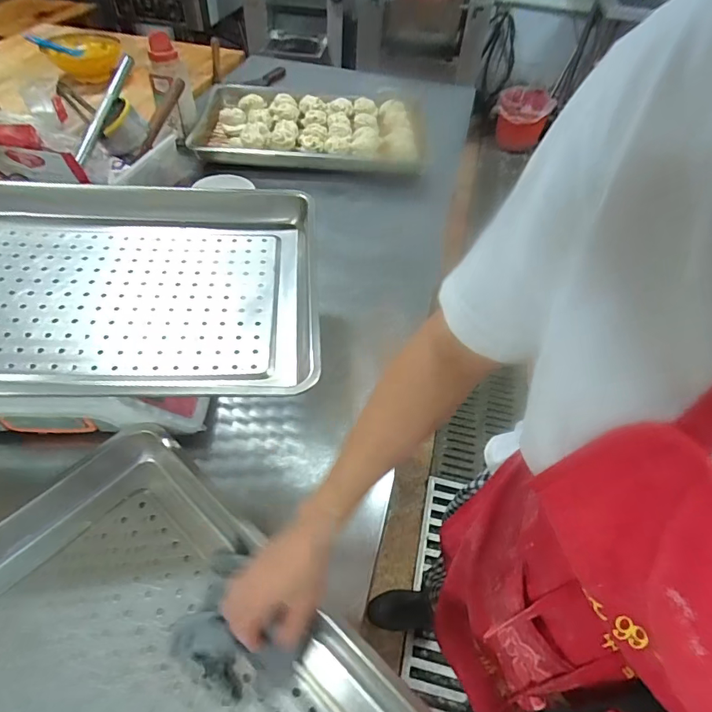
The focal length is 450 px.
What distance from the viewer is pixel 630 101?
0.605 ft

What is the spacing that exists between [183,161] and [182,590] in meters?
0.974

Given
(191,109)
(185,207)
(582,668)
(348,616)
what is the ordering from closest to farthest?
(582,668) → (348,616) → (185,207) → (191,109)

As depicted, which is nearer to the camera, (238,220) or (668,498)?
(668,498)

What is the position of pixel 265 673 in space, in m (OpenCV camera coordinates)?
(-0.088, 0.311, 0.439)

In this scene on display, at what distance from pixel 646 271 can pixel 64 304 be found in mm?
660

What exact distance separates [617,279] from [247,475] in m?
0.508

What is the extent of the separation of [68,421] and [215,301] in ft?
0.796

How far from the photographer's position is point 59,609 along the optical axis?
19.03 inches

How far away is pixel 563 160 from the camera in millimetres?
227

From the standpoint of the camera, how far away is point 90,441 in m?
0.624

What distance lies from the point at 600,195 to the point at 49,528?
64.2 centimetres

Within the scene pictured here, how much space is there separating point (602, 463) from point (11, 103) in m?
1.516

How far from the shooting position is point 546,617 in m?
0.370

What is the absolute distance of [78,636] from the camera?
0.468m

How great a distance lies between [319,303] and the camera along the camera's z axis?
2.689 feet

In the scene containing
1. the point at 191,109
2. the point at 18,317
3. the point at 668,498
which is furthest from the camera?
the point at 191,109

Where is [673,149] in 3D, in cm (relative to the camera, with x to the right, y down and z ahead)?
(12.0, -7.8, 16.9)

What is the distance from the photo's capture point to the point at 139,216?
28.01 inches

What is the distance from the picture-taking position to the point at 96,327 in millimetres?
578

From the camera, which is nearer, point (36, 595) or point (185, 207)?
point (36, 595)

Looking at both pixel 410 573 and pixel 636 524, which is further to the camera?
pixel 410 573

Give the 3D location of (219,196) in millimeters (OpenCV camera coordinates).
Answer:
(-220, -258, 724)
